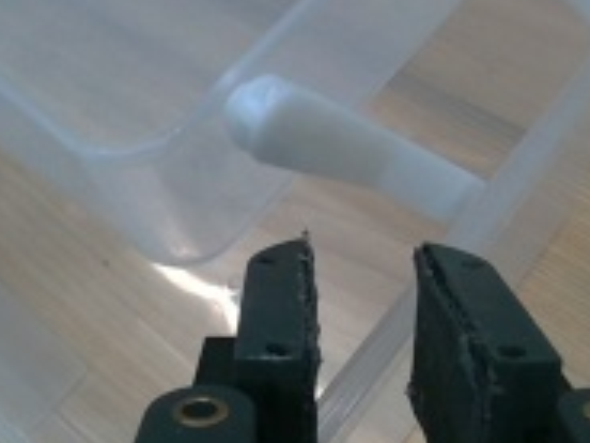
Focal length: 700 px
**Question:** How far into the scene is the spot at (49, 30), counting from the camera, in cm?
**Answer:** 31.4 centimetres

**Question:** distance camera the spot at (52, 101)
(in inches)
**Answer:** 11.4 inches

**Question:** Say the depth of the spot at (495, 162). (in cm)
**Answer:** 24.8 centimetres

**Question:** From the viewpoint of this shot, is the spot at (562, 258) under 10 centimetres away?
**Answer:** no

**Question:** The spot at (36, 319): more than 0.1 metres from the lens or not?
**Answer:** yes

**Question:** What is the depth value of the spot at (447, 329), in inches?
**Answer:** 3.3 inches

